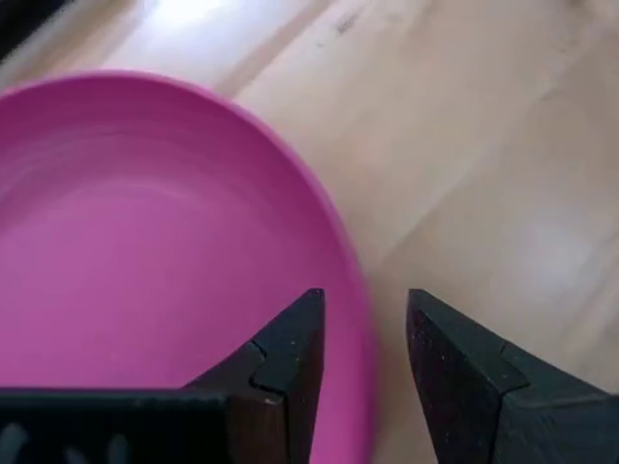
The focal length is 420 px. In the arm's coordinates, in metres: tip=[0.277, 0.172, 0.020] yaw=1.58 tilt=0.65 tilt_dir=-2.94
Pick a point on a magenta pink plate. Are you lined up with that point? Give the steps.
Magenta pink plate: at (130, 226)
Spot straight below the gripper: (374, 314)
Offset right in the image ≈ -0.086 m
Offset up in the image ≈ 0.032 m
Image right, in the arm's axes = (cos(yaw), sin(yaw)) = (cos(1.58), sin(1.58)) = (-0.009, 1.000)
Image up, in the arm's axes = (-sin(yaw), cos(yaw)) = (-1.000, -0.009)
Move = offset right * image right + offset up * image up = -0.086 * (-0.009, 1.000) + 0.032 * (-1.000, -0.009) = (-0.031, -0.086) m
Goal = tip + move = (0.277, 0.172) + (-0.031, -0.086) = (0.246, 0.086) m
Length of the move = sqrt((-0.031)^2 + (-0.086)^2) = 0.091 m
Lined up (within 0.02 m)? 0.091 >= 0.02, so no
